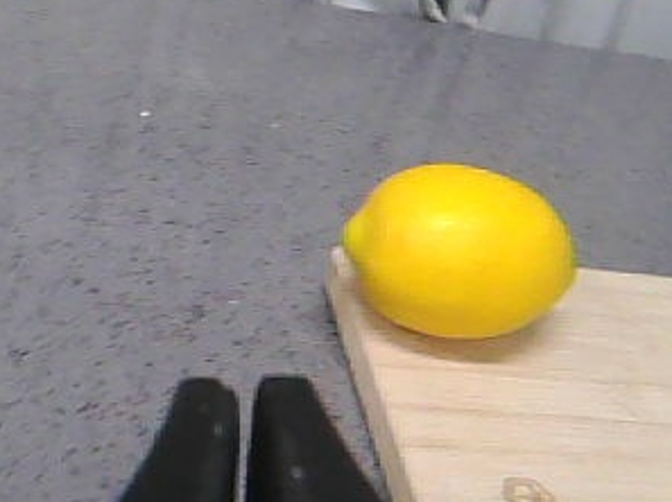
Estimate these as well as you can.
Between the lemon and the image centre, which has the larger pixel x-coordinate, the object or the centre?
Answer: the object
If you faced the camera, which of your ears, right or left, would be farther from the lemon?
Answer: right
